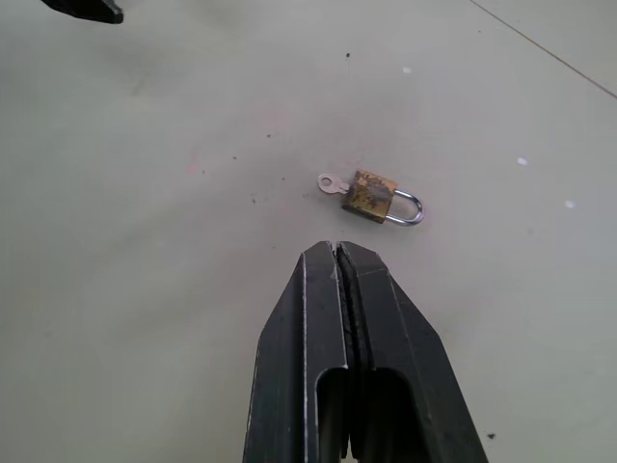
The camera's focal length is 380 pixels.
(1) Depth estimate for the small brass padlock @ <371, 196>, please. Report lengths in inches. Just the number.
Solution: 7.8
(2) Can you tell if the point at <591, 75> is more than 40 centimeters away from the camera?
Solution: no
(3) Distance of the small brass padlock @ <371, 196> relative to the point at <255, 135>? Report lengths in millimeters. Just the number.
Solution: 80
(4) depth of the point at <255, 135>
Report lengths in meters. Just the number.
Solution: 0.228
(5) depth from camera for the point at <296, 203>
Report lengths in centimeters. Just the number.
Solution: 20.9
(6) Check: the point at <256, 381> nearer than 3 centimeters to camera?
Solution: no
